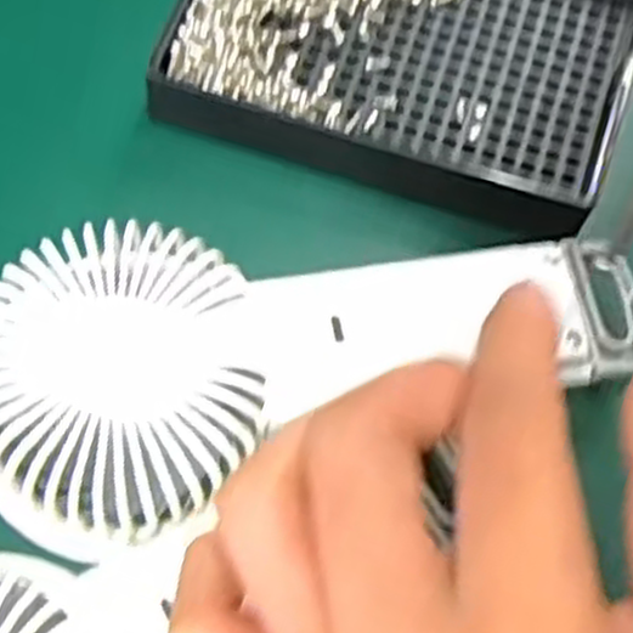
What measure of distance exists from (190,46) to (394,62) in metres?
0.063

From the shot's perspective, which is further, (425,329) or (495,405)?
(425,329)

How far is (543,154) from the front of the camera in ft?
0.967

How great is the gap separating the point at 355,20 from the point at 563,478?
191 mm

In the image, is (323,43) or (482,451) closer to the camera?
(482,451)

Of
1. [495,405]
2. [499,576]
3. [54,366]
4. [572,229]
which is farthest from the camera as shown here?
[572,229]

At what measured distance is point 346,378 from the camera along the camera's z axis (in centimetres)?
24.3

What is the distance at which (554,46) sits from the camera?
31.0 cm

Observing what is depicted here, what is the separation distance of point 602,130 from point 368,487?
17.2cm

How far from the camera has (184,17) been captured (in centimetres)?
29.7

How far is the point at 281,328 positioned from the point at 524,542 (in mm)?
105

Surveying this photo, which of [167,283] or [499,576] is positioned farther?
[167,283]

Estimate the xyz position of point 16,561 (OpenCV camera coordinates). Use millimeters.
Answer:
(-79, 64, 241)

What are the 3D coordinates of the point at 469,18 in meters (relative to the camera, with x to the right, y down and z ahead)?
(0.048, -0.093, 0.312)

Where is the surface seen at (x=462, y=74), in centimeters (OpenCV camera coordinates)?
(4.5, -7.4, 30.4)

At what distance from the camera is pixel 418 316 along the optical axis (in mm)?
254

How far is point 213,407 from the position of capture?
0.233 meters

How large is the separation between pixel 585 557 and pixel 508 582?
1.5 cm

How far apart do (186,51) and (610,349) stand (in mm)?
152

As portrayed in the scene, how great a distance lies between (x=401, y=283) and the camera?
261 millimetres

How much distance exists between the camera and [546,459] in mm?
166

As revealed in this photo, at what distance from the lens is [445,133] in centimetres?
29.5

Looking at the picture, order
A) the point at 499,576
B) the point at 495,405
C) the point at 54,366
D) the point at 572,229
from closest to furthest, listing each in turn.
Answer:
the point at 499,576 < the point at 495,405 < the point at 54,366 < the point at 572,229
